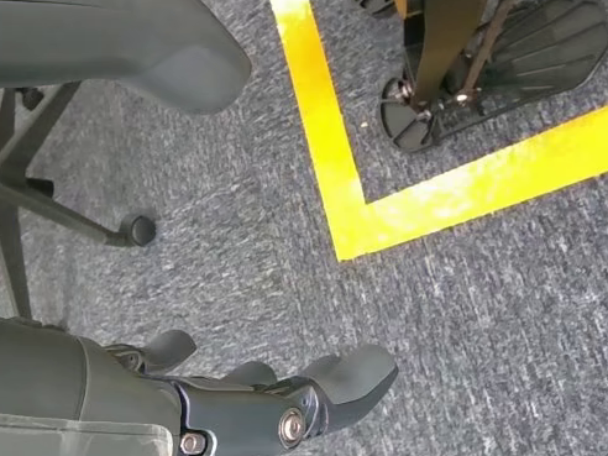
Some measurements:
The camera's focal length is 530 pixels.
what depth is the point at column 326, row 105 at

0.791 metres

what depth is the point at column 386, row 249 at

0.718 metres

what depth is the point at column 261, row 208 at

0.855 metres

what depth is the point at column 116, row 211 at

1.102 metres

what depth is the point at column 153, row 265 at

1.014 metres

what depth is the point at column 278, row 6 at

0.856 metres

